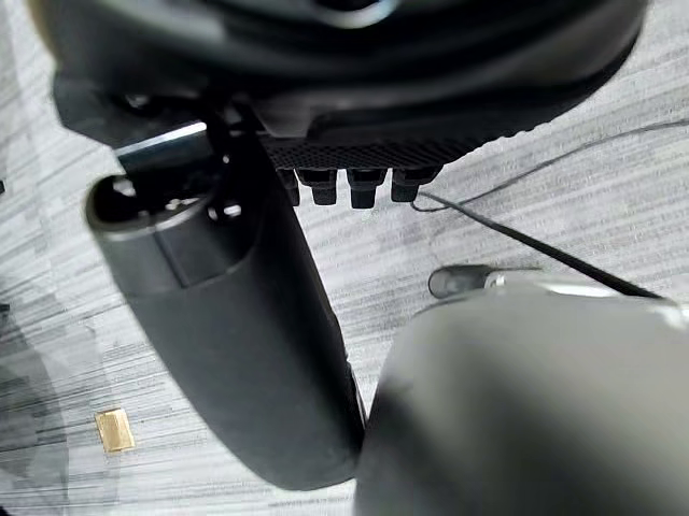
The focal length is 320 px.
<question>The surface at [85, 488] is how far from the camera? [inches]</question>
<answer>37.8 inches.</answer>
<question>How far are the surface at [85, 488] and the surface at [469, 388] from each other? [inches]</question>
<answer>52.8 inches.</answer>
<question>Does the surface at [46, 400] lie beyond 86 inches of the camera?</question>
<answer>No.</answer>
